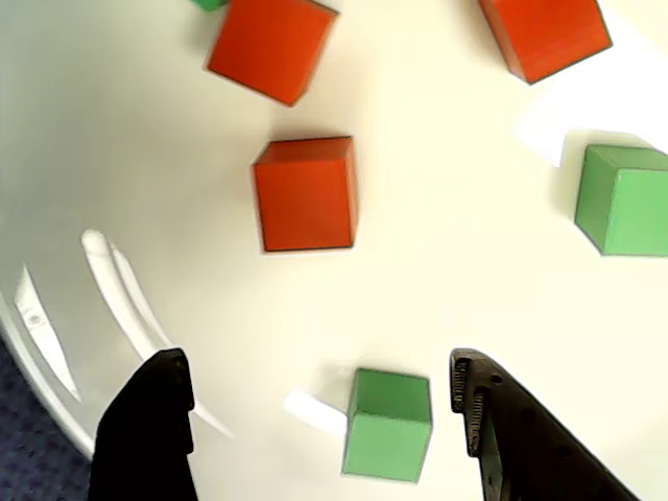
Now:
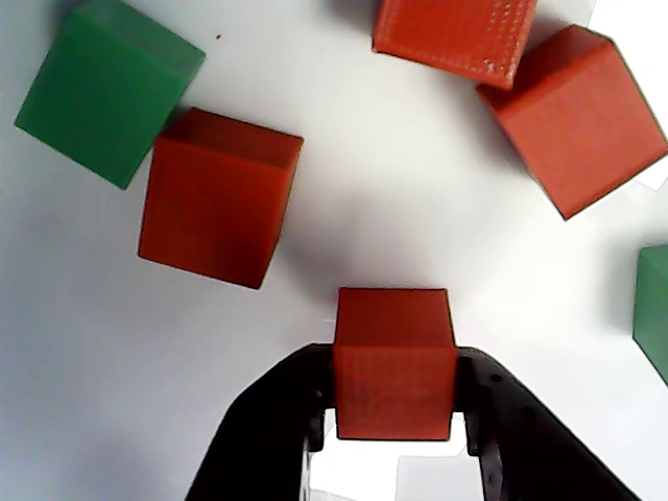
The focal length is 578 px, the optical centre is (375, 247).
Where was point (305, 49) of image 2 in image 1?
out of view
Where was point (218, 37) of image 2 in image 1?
out of view
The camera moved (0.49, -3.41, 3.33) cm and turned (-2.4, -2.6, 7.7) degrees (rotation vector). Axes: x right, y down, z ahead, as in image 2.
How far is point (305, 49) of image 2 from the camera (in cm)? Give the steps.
In image 1: out of view, so can't triangulate
Depth by eye ≈ 9.0 cm
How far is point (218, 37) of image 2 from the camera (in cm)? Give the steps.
In image 1: out of view, so can't triangulate
Depth by eye ≈ 8.8 cm
